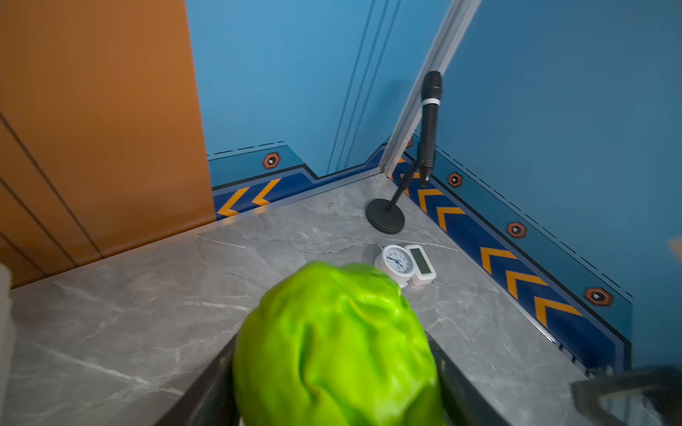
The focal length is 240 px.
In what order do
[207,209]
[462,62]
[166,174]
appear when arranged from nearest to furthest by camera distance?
[166,174] < [207,209] < [462,62]

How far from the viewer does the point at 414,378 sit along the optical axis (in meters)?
0.064

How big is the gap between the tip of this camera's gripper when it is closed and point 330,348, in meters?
0.036

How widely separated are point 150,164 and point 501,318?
2.556 ft

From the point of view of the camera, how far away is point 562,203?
1.769 feet

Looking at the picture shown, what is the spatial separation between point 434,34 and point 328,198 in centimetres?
47.7

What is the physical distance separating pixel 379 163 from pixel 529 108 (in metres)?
0.435

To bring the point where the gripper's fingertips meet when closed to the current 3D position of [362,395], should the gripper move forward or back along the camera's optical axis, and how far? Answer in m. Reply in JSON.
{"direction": "back", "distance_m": 0.036}

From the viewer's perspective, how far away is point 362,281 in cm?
7.6

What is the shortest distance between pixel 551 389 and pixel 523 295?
0.224 metres

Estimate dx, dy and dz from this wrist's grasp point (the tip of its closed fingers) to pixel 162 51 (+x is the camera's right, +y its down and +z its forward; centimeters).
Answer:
(-21.9, -24.2, 21.5)

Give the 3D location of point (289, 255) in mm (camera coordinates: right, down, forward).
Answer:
(-95, 96, 528)

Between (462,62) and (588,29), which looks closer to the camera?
(588,29)

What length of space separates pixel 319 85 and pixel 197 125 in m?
0.246

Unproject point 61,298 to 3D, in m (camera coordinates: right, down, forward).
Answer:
(-0.426, 0.132, 0.376)

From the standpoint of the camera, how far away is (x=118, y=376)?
33.5cm

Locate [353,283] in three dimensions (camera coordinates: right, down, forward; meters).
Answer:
(0.007, 0.022, 0.074)

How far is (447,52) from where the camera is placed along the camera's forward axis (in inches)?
24.25

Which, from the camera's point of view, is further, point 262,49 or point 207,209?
point 207,209

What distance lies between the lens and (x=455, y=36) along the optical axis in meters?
0.593

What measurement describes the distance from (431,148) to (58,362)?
0.697 meters

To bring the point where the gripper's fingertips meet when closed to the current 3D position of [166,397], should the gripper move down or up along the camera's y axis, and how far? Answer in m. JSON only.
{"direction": "down", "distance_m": 0.196}

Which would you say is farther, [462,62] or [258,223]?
[462,62]

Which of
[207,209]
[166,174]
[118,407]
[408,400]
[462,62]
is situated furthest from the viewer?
[462,62]

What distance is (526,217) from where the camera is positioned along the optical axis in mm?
599

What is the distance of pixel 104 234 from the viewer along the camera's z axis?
0.421 meters

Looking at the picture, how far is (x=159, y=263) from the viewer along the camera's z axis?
1.467 ft
